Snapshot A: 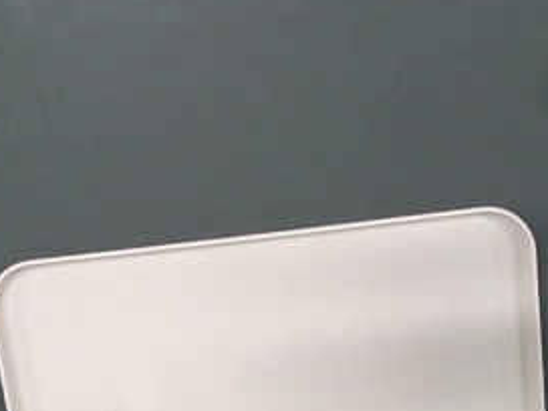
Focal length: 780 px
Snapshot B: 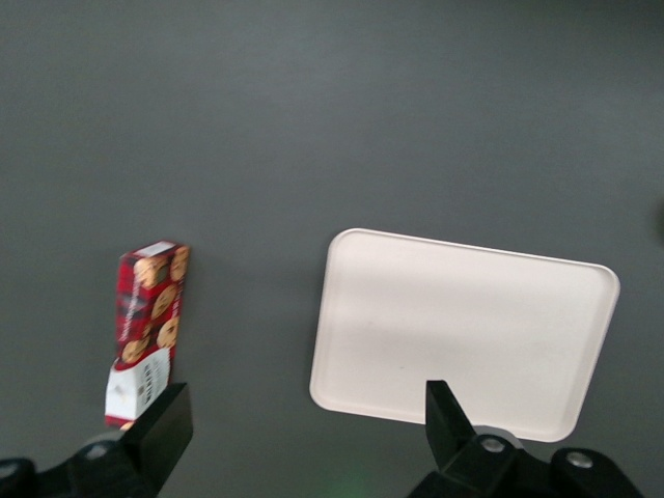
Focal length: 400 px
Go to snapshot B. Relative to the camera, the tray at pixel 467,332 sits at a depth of 55 centimetres.
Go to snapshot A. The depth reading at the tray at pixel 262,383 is 55 centimetres.
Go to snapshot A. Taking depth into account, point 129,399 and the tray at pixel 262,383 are 10 centimetres apart.
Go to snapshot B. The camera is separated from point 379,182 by 51 centimetres.
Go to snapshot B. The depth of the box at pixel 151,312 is 49 centimetres.
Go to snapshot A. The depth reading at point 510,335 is 55 centimetres.
